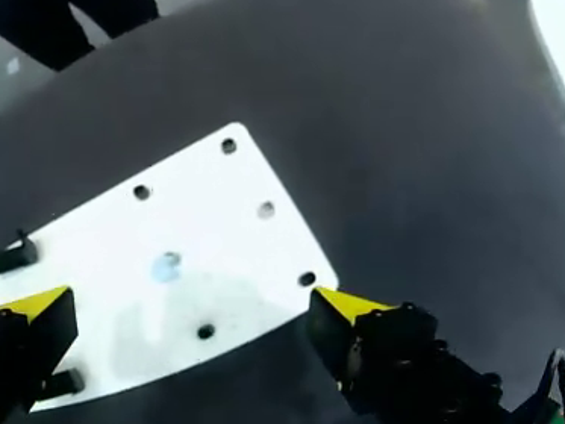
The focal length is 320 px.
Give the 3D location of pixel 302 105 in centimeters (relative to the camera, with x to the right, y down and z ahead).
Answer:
(2.0, -9.2, 27.1)

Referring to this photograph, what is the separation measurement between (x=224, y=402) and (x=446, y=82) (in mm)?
349

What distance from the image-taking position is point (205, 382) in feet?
0.683

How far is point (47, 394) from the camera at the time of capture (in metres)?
0.170

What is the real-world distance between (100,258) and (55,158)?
0.388 ft

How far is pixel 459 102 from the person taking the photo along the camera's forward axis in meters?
0.278

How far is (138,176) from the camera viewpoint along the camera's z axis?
244mm

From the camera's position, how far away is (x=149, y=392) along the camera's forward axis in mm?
202

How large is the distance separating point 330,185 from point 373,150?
50 millimetres

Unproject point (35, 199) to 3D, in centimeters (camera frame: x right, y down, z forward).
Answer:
(-22.8, -0.8, 23.6)

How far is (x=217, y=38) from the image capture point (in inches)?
11.44

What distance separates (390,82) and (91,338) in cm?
34.5

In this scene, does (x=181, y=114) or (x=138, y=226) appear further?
(x=181, y=114)

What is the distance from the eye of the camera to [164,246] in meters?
0.229

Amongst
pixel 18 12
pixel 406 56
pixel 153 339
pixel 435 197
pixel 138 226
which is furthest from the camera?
pixel 18 12

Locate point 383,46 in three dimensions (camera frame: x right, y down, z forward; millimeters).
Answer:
(115, -166, 293)

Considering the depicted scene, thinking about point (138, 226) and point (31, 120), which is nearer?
point (138, 226)

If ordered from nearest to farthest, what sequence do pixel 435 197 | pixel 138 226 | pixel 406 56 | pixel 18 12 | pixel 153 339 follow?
pixel 153 339 < pixel 138 226 < pixel 435 197 < pixel 406 56 < pixel 18 12

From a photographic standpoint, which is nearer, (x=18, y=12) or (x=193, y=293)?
(x=193, y=293)

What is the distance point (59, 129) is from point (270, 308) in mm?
263

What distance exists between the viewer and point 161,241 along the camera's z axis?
0.230 meters

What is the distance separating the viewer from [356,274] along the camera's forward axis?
0.235m

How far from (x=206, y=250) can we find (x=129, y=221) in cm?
6.8
